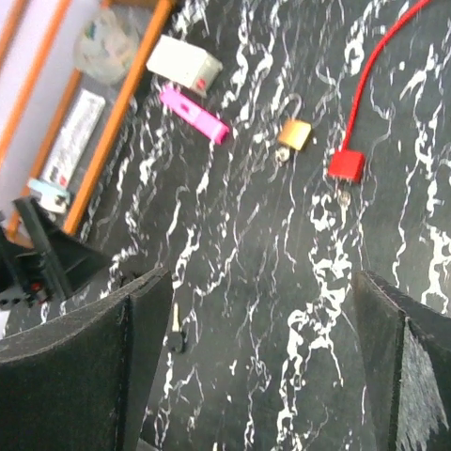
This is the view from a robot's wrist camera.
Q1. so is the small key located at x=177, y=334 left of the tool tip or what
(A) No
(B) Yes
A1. B

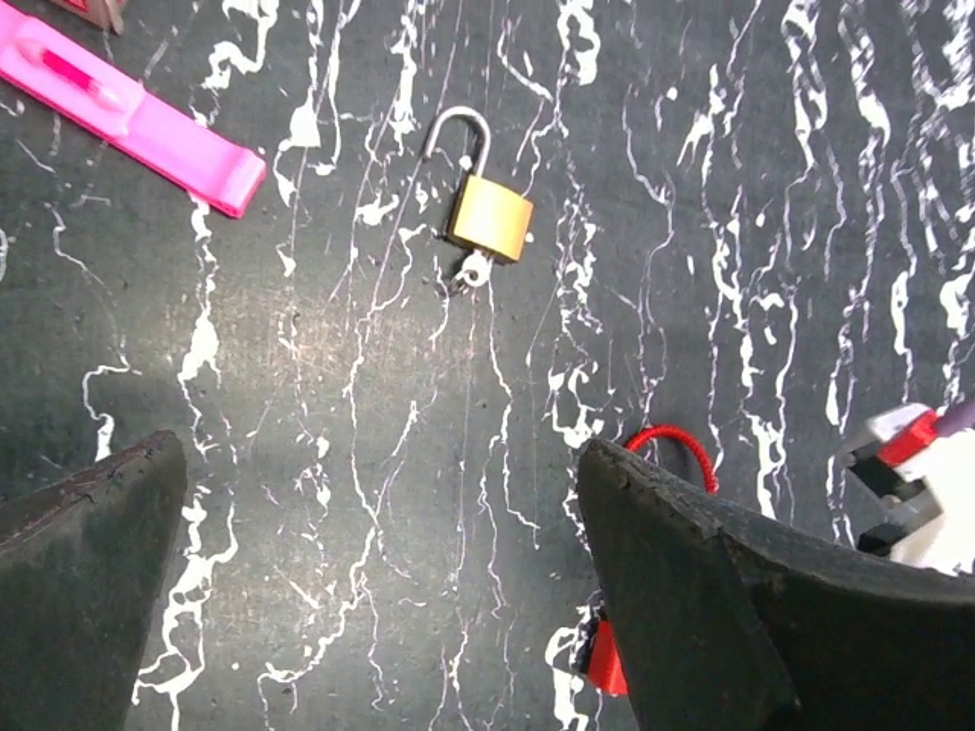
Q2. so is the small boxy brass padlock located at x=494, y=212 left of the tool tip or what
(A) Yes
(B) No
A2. B

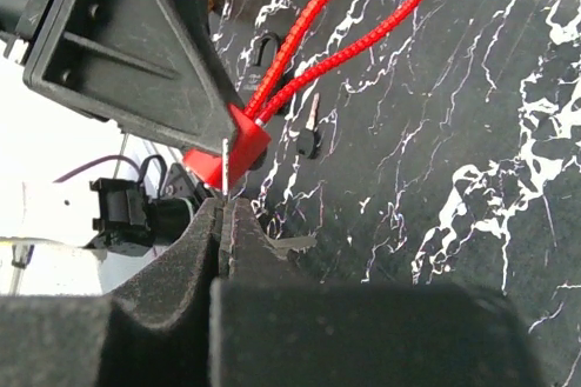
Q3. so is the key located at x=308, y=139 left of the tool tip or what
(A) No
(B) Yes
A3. A

